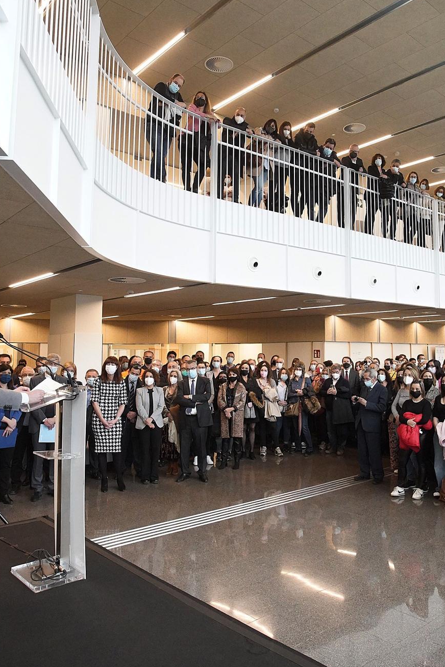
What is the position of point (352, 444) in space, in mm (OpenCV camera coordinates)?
(2732, 2326, 11143)

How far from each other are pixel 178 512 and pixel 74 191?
3.75 metres

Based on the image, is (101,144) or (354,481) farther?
(354,481)

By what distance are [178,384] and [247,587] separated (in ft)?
13.4

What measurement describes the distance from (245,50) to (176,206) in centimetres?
412

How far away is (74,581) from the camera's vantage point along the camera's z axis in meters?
3.96

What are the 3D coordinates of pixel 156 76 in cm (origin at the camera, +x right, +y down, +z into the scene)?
(-137, -538, 1103)

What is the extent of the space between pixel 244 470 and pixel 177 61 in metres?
7.79

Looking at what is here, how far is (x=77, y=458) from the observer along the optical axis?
398 cm

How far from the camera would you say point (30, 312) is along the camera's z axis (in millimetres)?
13985

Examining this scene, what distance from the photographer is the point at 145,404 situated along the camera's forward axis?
7.84m

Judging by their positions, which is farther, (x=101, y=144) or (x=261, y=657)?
(x=101, y=144)

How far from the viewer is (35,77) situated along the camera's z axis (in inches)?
144

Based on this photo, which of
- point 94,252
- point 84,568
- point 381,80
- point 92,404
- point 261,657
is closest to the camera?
point 261,657

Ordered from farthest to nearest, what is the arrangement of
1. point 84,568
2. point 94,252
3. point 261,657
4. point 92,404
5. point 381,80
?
1. point 381,80
2. point 92,404
3. point 94,252
4. point 84,568
5. point 261,657

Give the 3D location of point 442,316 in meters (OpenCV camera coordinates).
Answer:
(6.58, -0.50, 15.57)

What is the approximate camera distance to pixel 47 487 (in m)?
7.60

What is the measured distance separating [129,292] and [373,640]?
7.03 meters

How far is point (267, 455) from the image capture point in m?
10.2

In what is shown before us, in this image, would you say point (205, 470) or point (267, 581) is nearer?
point (267, 581)

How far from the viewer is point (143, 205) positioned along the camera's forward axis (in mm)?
7286

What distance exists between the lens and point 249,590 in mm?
4214

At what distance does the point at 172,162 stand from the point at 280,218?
211 cm
